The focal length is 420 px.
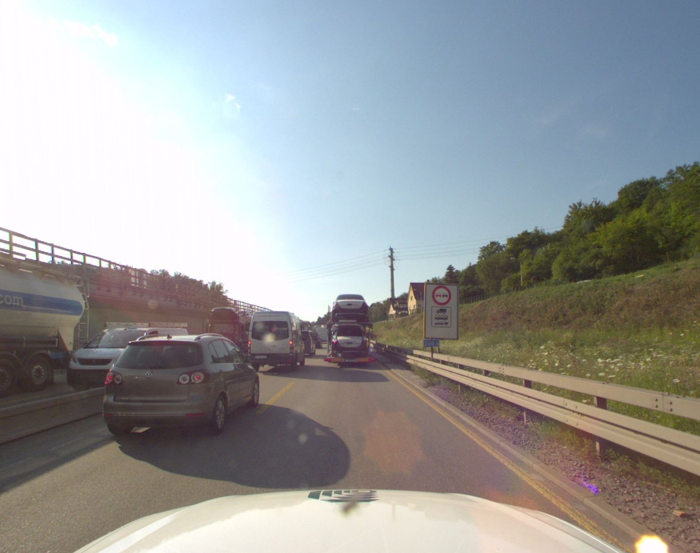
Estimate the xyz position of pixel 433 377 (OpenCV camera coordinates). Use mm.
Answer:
(2693, 3248, 13288)

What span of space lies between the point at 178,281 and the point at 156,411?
3595cm

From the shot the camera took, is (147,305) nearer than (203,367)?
No

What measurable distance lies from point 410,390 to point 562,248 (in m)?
65.3

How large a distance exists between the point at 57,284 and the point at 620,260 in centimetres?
5932

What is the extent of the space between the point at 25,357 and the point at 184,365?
9.40m

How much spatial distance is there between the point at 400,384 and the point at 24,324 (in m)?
11.0

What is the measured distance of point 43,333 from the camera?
12.3 meters

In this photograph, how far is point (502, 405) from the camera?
787cm

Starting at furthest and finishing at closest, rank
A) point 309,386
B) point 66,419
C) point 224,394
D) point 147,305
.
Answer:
1. point 147,305
2. point 309,386
3. point 66,419
4. point 224,394

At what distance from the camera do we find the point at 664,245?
170 feet

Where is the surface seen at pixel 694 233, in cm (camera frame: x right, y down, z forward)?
(4072, -475, 5205)

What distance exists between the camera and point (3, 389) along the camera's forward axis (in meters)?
10.3

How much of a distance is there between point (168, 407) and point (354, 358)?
17.2 meters

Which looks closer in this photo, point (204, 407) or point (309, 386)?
point (204, 407)

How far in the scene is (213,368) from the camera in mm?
6292

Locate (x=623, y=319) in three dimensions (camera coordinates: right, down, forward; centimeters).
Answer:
(1727, 280, 2689)

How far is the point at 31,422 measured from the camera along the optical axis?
6.31m

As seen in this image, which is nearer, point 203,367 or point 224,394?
point 203,367

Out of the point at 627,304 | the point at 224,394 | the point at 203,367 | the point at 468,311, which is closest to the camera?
the point at 203,367

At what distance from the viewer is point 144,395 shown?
5365 millimetres

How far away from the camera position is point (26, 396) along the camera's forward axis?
35.3 feet

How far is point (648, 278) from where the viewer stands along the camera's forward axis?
3095 centimetres
